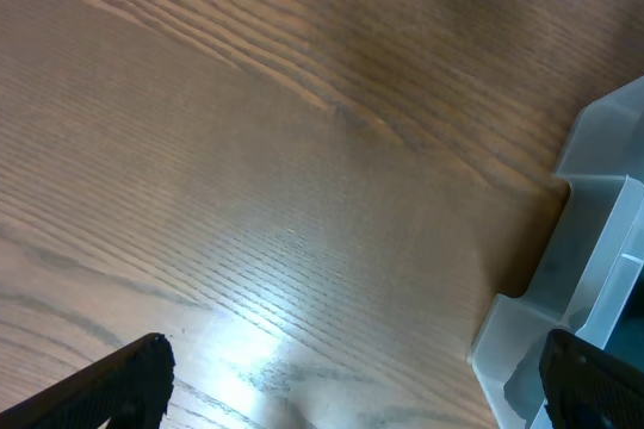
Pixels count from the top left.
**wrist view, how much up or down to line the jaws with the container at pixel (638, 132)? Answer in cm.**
That's 1.3 cm up, gripper frame.

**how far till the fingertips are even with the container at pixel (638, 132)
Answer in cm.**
Still 16.8 cm.

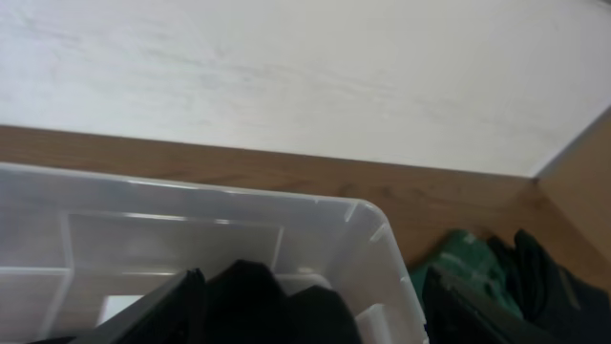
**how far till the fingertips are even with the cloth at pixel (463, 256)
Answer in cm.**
Still 27.0 cm.

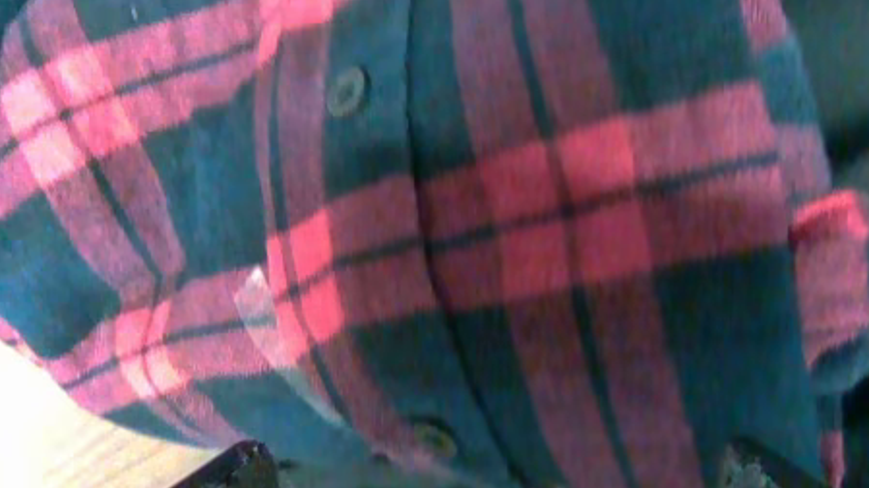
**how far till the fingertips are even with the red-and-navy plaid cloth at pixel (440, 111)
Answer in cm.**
Still 5.1 cm.

